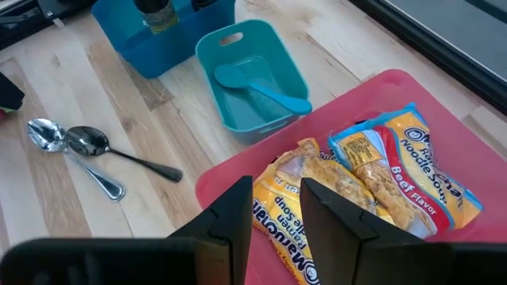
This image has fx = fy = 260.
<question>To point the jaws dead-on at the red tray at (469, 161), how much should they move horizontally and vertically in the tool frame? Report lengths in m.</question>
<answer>It's 0.201 m to the right and 0.048 m down.</answer>
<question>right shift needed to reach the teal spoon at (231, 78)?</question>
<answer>No.</answer>
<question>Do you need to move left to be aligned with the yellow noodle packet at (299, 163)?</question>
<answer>No.</answer>
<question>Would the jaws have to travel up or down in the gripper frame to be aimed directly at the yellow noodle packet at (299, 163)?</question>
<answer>You'd move down.</answer>
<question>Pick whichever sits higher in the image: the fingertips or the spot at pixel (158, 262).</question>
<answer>The fingertips are higher in the image.</answer>
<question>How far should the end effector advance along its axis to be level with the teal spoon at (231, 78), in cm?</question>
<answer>Around 27.7 cm to go.</answer>
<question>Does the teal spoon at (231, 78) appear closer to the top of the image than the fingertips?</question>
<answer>Yes.</answer>
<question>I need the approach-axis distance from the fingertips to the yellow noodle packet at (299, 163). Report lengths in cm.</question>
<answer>Roughly 15.1 cm ahead of the tips.</answer>
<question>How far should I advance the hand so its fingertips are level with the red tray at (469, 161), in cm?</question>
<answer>Around 13.3 cm forward.</answer>
